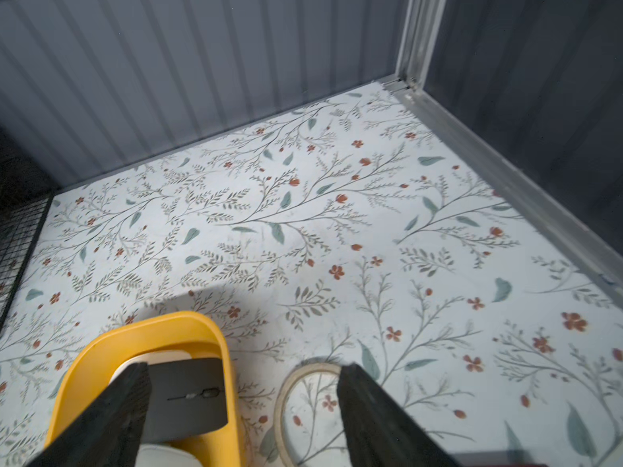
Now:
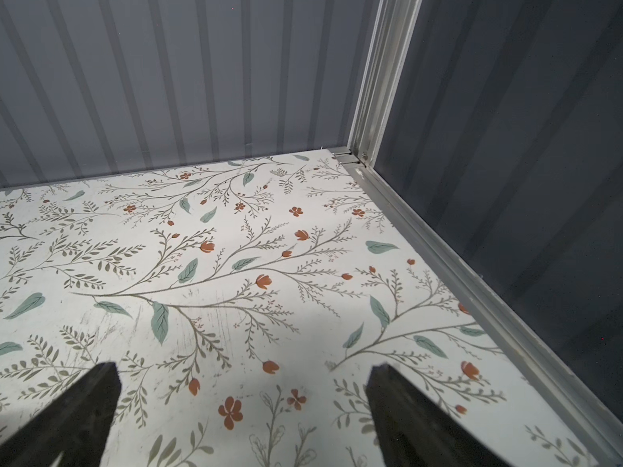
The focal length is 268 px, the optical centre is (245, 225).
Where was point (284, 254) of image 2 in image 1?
[353, 178]
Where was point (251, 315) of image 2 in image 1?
[337, 221]
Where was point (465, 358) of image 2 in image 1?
[493, 225]
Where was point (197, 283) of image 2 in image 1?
[295, 207]
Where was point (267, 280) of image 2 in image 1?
[344, 197]
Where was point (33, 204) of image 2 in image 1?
[158, 173]
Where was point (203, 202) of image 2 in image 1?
[281, 149]
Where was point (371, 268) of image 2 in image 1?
[423, 177]
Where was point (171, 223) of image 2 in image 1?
[262, 170]
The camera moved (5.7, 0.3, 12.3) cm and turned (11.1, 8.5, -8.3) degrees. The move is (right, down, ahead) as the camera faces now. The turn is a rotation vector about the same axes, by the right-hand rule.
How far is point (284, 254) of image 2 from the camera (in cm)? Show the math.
Same point in image 1: (353, 178)
Lens distortion: small
With the camera's turn undone = (353, 178) rotated by (-11.1, -8.5, 8.3) degrees = (310, 244)
Shift in x = 310 - 284 = 26 px
Pixels from centre = 310 - 245 = 65 px
Depth = (focal length * move right - pixels from centre * move ahead) / shift = (268 * 5.7 - 65 * 12.3) / 26 = (1527.6 - 799.5) / 26 = 728.1 / 26 = 28.0 cm
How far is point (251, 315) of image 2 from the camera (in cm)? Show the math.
Same point in image 1: (337, 221)
Lens distortion: small
With the camera's turn undone = (337, 221) rotated by (-11.1, -8.5, 8.3) degrees = (292, 283)
Shift in x = 292 - 251 = 41 px
Pixels from centre = 292 - 245 = 47 px
Depth = (focal length * move right - pixels from centre * move ahead) / shift = (268 * 5.7 - 47 * 12.3) / 41 = (1527.6 - 578.1) / 41 = 949.5 / 41 = 23.2 cm
